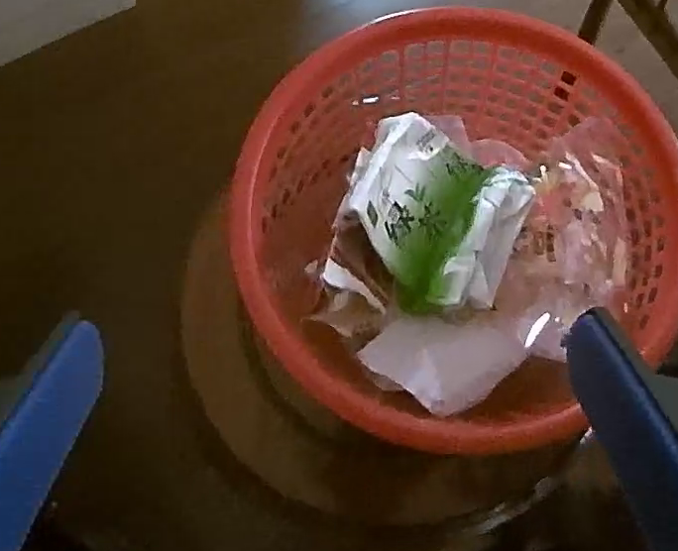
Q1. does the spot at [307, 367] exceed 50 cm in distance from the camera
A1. Nope.

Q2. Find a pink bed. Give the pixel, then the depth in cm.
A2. No pink bed visible.

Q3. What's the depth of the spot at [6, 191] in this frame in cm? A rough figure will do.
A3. 88

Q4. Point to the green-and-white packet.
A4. [439, 216]

